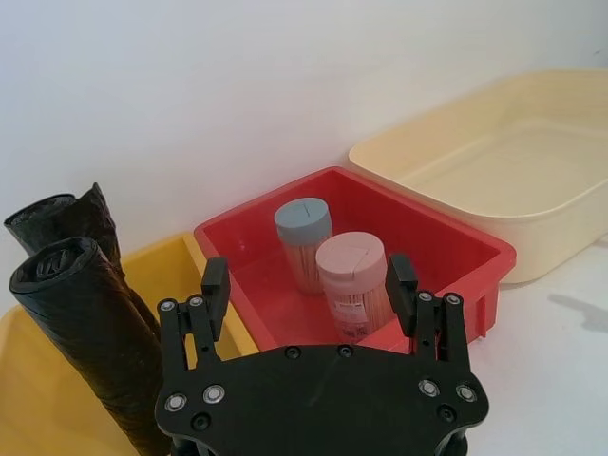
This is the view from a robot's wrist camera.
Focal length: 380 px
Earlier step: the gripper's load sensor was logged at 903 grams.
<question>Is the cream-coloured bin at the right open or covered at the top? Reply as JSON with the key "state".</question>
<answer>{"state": "open"}</answer>
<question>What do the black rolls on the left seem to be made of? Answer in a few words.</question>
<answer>Thin black plastic</answer>
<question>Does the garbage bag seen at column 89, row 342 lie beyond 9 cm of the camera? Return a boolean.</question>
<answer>true</answer>
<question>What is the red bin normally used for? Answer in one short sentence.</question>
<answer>It is normally used for holding and sorting small items.</answer>
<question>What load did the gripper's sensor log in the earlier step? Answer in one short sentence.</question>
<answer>The gripper's load sensor logged 903 grams.</answer>
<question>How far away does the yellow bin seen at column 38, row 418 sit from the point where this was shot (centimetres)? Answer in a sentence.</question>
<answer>The yellow bin seen at column 38, row 418 has a depth from the camera of 29.5 cm.</answer>
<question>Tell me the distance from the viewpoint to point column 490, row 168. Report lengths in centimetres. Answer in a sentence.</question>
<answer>Along the camera's viewing axis, point column 490, row 168 is 47.9 cm out.</answer>
